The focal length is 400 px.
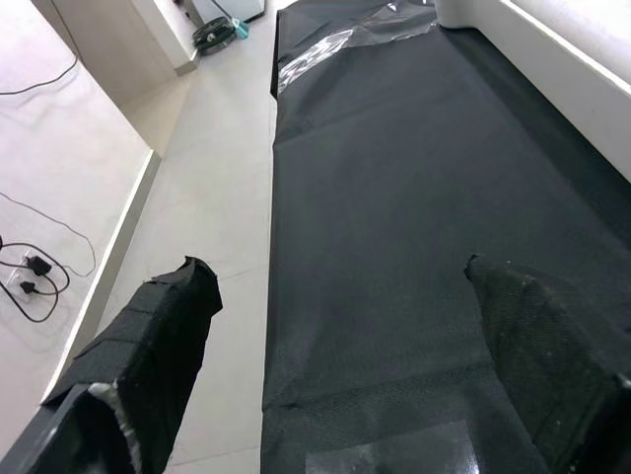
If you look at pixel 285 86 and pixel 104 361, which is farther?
pixel 285 86

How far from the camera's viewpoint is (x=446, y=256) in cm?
18.3

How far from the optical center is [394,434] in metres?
0.144

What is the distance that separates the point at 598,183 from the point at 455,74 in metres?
0.133

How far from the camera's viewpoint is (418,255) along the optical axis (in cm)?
19.0

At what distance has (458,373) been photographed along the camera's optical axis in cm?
14.8

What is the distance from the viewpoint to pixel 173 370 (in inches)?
2.91

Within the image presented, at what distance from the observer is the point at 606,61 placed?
0.537 feet

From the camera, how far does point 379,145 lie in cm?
25.1

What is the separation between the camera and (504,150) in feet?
0.671

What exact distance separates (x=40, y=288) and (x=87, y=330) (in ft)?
0.681

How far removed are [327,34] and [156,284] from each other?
39.1 cm

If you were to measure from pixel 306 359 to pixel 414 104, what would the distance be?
7.13 inches

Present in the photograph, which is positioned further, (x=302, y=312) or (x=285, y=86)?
(x=285, y=86)

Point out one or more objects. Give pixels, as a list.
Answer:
- grey floor [216,188]

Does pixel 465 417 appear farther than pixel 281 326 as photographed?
No

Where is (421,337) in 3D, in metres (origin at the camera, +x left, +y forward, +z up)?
(-0.040, 0.163, -0.040)

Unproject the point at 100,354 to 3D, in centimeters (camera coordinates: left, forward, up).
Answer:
(3.6, 6.3, -1.8)
